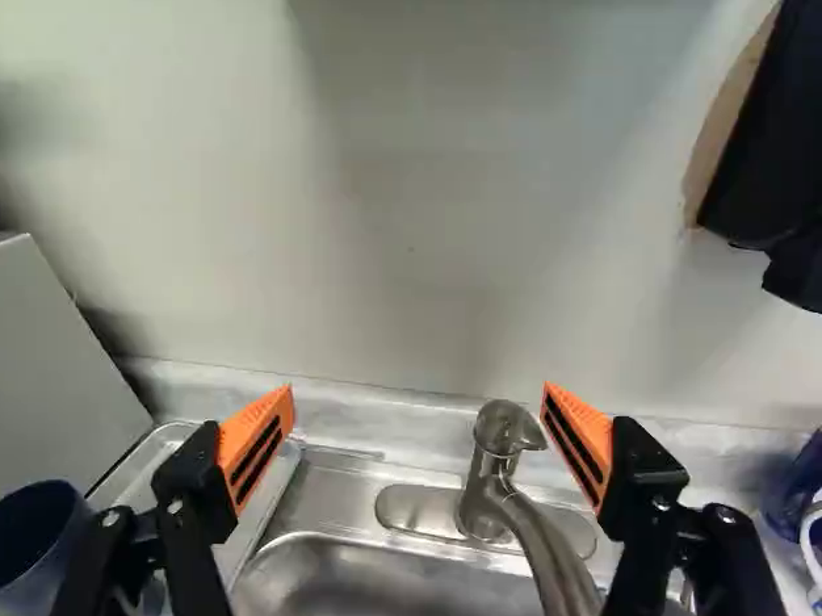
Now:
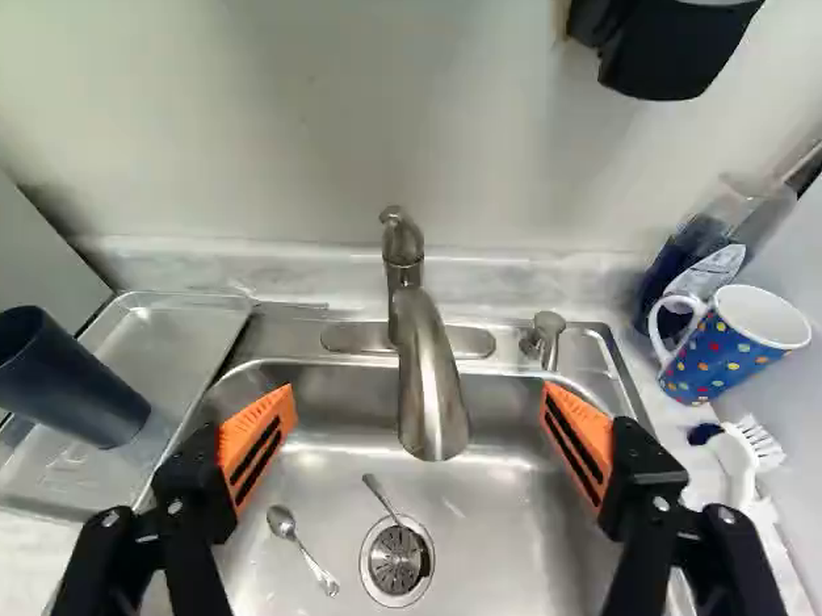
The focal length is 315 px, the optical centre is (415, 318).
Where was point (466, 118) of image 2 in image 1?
[572, 290]
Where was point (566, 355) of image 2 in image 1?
hidden
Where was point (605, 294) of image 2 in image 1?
[724, 475]
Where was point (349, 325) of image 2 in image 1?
[410, 489]
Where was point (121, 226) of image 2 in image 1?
[181, 353]
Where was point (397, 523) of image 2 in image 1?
out of view
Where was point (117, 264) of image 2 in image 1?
[164, 392]
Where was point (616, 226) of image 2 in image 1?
[737, 400]
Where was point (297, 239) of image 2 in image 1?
[361, 382]
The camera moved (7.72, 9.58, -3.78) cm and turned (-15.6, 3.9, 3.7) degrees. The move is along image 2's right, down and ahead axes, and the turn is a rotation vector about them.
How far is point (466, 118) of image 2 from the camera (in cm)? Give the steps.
Same point in image 1: (572, 290)
Lens distortion: small
With the camera's turn undone = (572, 290) rotated by (15.6, -3.9, -3.7) degrees = (551, 191)
Disparity in x = 551 - 466 = 85 px
Pixels from centre = 551 - 415 = 136 px
Depth = (focal length * move right - pixels from centre * move ahead) / disparity = (315 * 7.72 - 136 * (-3.78)) / 85 = (2431.8 - (-514.08)) / 85 = 2945.88 / 85 = 34.7 cm
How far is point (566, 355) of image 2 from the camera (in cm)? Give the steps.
Same point in image 1: hidden, so can't triangulate
Estimated depth: about 45.8 cm
